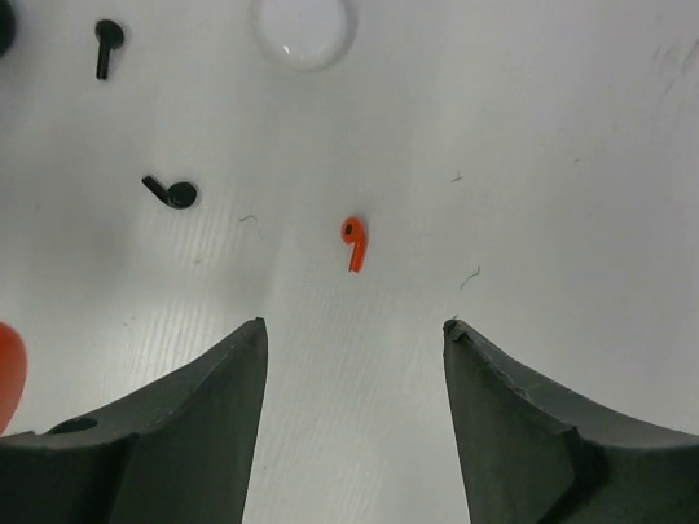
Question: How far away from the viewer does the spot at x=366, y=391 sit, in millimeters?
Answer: 302

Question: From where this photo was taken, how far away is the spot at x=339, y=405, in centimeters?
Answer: 30.3

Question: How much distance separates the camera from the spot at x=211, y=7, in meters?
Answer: 0.291

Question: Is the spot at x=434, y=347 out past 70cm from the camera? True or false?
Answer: false

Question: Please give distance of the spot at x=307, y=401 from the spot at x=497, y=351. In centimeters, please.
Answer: 20.8

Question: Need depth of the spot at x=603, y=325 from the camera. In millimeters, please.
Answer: 298

